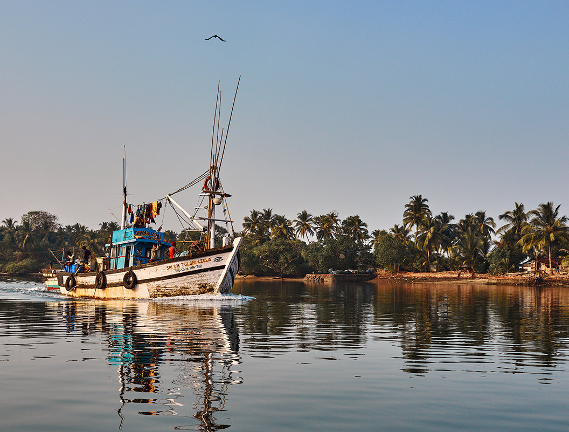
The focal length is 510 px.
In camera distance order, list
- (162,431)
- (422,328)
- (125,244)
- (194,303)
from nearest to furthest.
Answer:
(162,431), (422,328), (194,303), (125,244)

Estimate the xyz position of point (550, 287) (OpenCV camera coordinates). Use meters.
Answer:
(38.27, 10.22, 73.75)

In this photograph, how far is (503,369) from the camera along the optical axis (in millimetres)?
12211

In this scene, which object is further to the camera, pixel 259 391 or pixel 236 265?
pixel 236 265

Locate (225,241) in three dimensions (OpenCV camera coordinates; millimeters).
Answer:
(-4144, 1779, 36062)

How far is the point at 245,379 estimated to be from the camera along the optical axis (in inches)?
421

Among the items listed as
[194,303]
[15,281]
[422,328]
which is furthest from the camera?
[15,281]

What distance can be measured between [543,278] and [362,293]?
36.6m

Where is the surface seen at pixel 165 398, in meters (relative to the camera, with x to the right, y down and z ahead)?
(-2.08, 3.18, 8.97)

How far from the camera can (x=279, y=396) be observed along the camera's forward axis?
944cm

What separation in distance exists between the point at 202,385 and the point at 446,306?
2803 cm

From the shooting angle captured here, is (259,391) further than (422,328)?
No

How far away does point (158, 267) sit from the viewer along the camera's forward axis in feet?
116

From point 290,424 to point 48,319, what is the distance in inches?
762

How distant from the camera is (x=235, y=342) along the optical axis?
15930 millimetres

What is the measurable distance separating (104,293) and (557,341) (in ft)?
104

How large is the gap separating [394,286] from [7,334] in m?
64.7

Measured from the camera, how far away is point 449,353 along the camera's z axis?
14.7 m

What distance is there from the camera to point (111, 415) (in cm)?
805

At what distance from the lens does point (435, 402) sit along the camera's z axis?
29.8ft

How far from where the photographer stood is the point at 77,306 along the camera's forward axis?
105 ft

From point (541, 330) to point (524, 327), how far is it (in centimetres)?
145
